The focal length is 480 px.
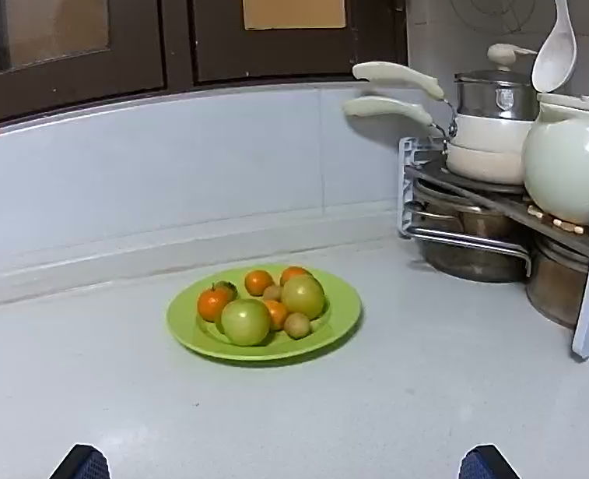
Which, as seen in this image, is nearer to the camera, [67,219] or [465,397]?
[465,397]

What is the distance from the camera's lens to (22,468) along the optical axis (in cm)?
31.9

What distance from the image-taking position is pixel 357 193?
2.475 ft

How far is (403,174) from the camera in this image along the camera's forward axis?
2.372 feet

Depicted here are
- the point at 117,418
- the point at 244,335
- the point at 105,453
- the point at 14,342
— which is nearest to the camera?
the point at 105,453

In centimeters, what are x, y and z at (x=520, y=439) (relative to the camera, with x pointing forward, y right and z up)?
(33.7, 18.8, -15.8)

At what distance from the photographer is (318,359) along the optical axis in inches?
18.31

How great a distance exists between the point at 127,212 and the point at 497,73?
1.801 ft

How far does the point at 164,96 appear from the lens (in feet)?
2.229

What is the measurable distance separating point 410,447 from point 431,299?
10.21 inches

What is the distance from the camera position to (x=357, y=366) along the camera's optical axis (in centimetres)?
45.0

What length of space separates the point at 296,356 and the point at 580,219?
0.327 metres

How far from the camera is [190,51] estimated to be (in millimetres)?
675

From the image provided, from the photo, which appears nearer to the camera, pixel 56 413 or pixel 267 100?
pixel 56 413

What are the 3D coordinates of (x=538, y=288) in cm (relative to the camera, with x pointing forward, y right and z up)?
(53.0, 29.7, -5.1)

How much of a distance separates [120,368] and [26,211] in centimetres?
31.1

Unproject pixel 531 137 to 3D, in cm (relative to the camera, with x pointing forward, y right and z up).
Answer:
(47.0, 25.5, 11.8)

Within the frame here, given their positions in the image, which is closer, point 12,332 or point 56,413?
point 56,413

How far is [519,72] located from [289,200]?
15.32 inches

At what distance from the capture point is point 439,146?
72.4 centimetres

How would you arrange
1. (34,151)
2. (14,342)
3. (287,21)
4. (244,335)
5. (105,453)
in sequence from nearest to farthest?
(105,453) → (244,335) → (14,342) → (34,151) → (287,21)

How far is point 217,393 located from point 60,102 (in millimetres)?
503

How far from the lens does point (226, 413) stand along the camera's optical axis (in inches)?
15.36
